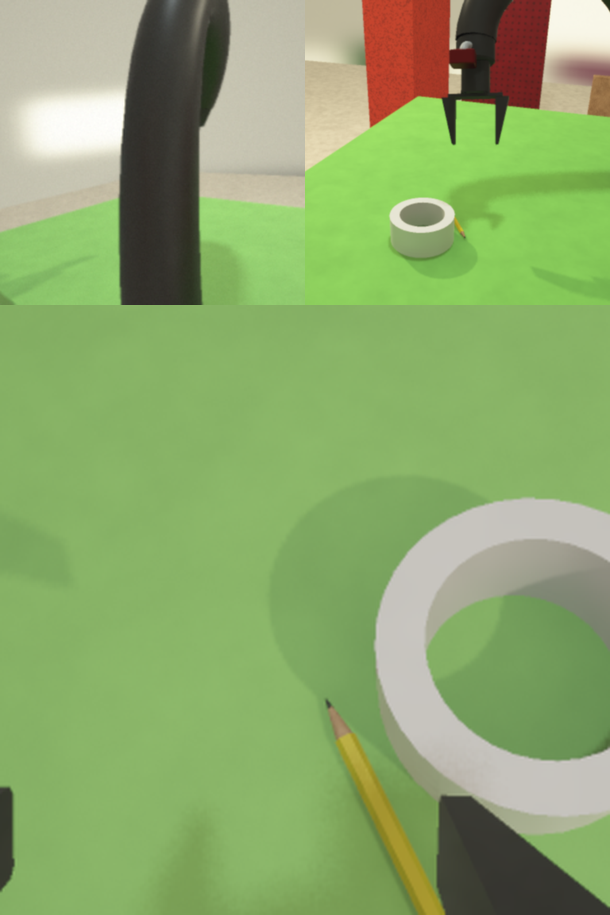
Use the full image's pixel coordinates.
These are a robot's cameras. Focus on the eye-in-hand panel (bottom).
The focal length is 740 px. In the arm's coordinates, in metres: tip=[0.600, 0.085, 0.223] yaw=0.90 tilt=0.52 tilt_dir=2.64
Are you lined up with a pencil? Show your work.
Pencil: at (395, 843)
Where the gripper would land: (313, 882)
Error right in the picture ≈ 0.028 m
Error up in the picture ≈ 0.012 m
Picture right, in the arm's axes = (cos(yaw), sin(yaw)) = (cos(0.90), sin(0.90)) = (0.622, 0.783)
Picture up, in the arm's axes = (-sin(yaw), cos(yaw)) = (-0.783, 0.622)
Move = error right * picture right + error up * picture up = 0.028 * (0.622, 0.783) + 0.012 * (-0.783, 0.622) = (0.008, 0.029) m
Goal = tip + move = (0.600, 0.085) + (0.008, 0.029) = (0.608, 0.114) m
Distance to move = sqrt(0.008^2 + 0.029^2) = 0.030 m
Lined up (within 0.02 m)? 0.030 >= 0.02, so no
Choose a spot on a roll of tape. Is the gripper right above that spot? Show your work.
Roll of tape: at (596, 590)
Where the gripper would land: (313, 882)
Error right in the picture ≈ 0.103 m
Error up in the picture ≈ 0.099 m
Picture right, in the arm's axes = (cos(yaw), sin(yaw)) = (cos(0.90), sin(0.90)) = (0.622, 0.783)
Picture up, in the arm's axes = (-sin(yaw), cos(yaw)) = (-0.783, 0.622)
Move = error right * picture right + error up * picture up = 0.103 * (0.622, 0.783) + 0.099 * (-0.783, 0.622) = (-0.013, 0.142) m
Goal = tip + move = (0.600, 0.085) + (-0.013, 0.142) = (0.587, 0.227) m
Distance to move = sqrt((-0.013)^2 + 0.142^2) = 0.143 m
Lined up (within 0.02 m)? 0.143 >= 0.02, so no
